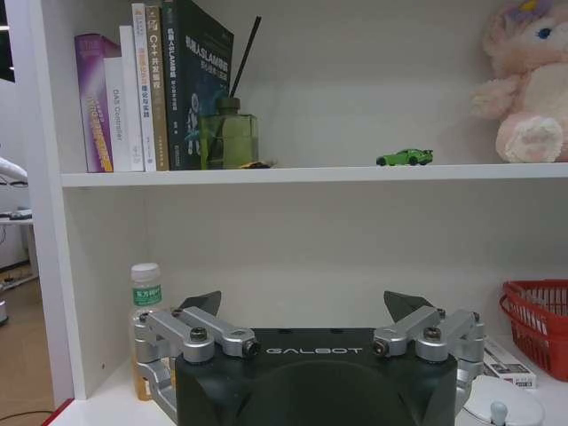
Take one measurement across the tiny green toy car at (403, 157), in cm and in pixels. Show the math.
True size ≈ 7.5 cm
Opposite edges: (379, 157), (432, 157)
Apparent size = 432 - 379 = 53 px
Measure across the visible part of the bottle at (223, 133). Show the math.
True size ≈ 9.5 cm
Opposite edges: (199, 134), (257, 132)
Apparent size = sqrt((257 - 199)^2 + (134 - 132)^2) = 58 px
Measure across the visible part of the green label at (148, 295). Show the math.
True size ≈ 4.0 cm
Opposite edges: (133, 298), (161, 294)
Apparent size = sqrt((161 - 133)^2 + (298 - 294)^2) = 28 px
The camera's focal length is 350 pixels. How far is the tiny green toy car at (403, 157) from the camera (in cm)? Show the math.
Distance from the camera = focal length * true size / apparent size = 350 * 7.5 / 53 = 49.5 cm
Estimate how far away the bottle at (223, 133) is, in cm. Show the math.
Distance from the camera = focal length * true size / apparent size = 350 * 9.5 / 58 = 57.3 cm
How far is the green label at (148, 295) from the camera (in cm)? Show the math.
Distance from the camera = focal length * true size / apparent size = 350 * 4.0 / 28 = 50.0 cm
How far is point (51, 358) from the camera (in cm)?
79.0
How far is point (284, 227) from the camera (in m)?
0.71
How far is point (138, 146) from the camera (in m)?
0.52
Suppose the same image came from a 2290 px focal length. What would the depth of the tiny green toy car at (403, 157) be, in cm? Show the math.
Distance from the camera = focal length * true size / apparent size = 2290 * 7.5 / 53 = 324.1 cm
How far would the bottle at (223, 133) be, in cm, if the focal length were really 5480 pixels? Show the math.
Distance from the camera = focal length * true size / apparent size = 5480 * 9.5 / 58 = 897.6 cm
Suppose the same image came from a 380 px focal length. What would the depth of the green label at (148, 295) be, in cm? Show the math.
Distance from the camera = focal length * true size / apparent size = 380 * 4.0 / 28 = 54.3 cm
